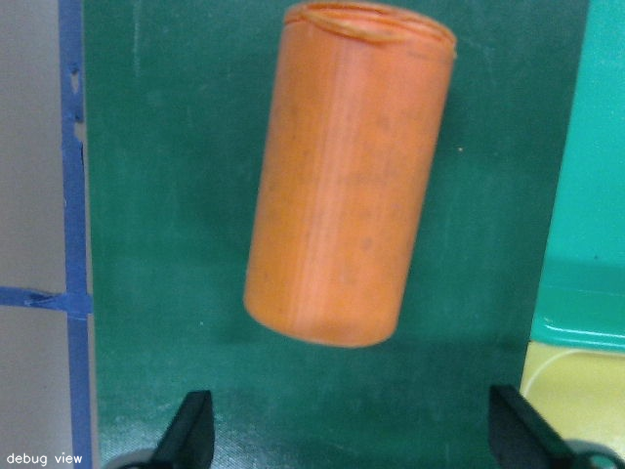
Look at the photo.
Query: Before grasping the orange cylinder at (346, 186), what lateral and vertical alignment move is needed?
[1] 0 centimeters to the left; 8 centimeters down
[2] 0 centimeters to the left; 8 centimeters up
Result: [2] 0 centimeters to the left; 8 centimeters up
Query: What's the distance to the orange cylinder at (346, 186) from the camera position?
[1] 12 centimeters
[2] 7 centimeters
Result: [1] 12 centimeters
